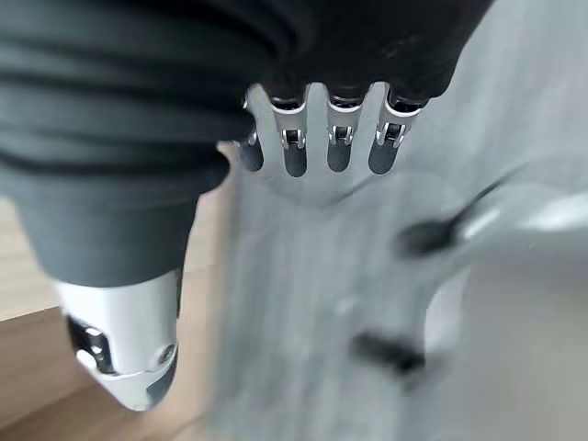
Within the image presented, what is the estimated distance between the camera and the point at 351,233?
2.067 feet

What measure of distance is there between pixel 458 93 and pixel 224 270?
0.619m

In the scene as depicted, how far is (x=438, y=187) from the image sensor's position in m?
0.565

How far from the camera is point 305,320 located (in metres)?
0.689

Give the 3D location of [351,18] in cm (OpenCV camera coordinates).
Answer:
(1.6, -4.8, 6.5)

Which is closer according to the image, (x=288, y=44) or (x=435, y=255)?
(x=288, y=44)

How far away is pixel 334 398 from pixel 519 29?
0.814 m

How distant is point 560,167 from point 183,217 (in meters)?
0.678

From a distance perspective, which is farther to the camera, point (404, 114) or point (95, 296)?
point (404, 114)

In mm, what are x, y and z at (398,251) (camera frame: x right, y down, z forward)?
(249, 34, 604)

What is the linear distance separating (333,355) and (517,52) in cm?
68.4

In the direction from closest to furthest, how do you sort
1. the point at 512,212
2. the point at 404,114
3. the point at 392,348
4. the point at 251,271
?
the point at 404,114, the point at 512,212, the point at 392,348, the point at 251,271

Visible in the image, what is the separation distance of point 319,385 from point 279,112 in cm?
69.8

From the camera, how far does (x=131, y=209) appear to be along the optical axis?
0.199 ft

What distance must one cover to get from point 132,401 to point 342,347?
62.9cm

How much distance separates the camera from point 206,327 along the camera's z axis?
2.331 feet

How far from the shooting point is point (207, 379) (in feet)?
2.421

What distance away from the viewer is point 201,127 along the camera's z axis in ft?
0.190

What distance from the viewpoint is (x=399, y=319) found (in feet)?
2.032

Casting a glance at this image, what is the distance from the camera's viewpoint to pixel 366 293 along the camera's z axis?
0.636m

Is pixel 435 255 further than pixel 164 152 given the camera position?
Yes

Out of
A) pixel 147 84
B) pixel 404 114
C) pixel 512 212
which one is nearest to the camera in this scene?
pixel 147 84

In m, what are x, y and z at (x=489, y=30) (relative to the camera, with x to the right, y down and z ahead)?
(0.371, -0.360, 0.505)
